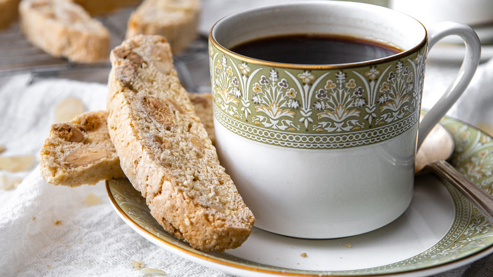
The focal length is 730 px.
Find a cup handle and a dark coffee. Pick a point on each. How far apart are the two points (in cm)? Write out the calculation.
Cup handle: at (461, 76), depth ≈ 26.7 cm
Dark coffee: at (314, 49), depth ≈ 28.0 cm
Offset in the image plane ≈ 5.3 cm
Depth offset = 28.0 − 26.7 = 1.3 cm
Distance = √(offset in the image plane² + depth offset²) = √(5.3² + 1.3²) = 5.5 cm
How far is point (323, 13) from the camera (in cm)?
27.9
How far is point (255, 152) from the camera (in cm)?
24.6
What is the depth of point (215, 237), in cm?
23.1
